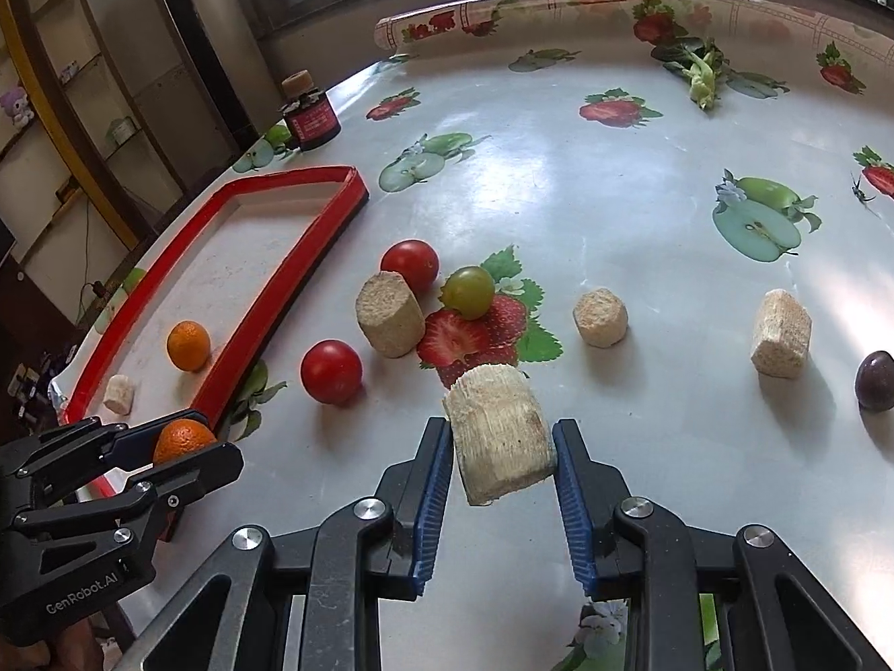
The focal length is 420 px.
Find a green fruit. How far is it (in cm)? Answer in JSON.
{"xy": [467, 293], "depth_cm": 20.3}
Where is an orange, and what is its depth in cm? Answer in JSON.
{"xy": [187, 341], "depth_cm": 22.0}
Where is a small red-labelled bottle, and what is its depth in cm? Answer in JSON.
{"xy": [311, 119], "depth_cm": 39.6}
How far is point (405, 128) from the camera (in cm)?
38.7
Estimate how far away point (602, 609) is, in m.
0.12
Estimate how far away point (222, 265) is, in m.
0.31
